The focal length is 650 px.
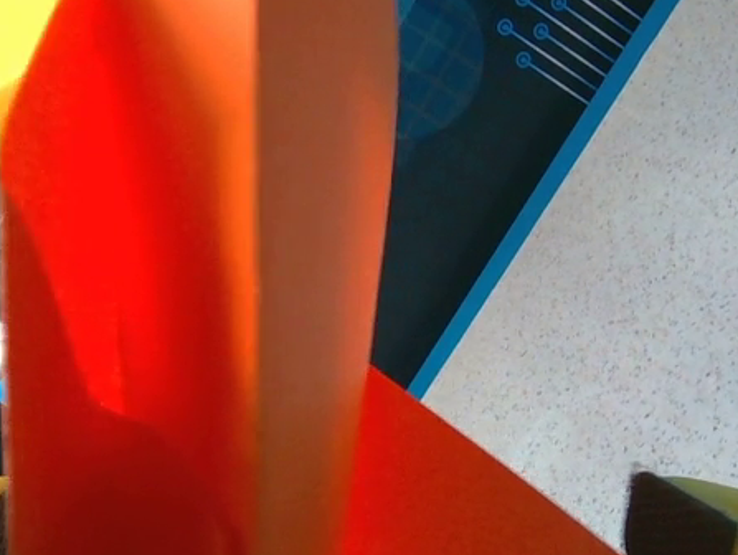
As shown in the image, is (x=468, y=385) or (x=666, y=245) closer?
(x=666, y=245)

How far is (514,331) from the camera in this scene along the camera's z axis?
657 millimetres

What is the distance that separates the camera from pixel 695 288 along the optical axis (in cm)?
47.1

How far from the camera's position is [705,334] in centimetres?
44.0

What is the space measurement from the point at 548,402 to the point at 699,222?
0.184 meters

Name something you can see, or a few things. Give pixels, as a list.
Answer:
- sheet [177,279]

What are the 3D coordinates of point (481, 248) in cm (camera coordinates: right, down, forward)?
(13.8, -3.6, 81.4)

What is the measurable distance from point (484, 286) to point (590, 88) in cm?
26.7

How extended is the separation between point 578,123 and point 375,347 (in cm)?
36.6

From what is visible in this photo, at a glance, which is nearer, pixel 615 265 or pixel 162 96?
pixel 162 96

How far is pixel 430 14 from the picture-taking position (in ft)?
2.403

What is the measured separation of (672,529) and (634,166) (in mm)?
587

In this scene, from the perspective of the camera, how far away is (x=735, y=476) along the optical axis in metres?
0.371

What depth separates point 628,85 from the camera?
70.2cm

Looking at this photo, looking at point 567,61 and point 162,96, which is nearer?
point 162,96

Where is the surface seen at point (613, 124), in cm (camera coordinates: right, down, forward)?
(25.4, -16.0, 68.7)

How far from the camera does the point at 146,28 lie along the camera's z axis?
0.067m

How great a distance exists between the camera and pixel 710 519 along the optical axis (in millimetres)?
77
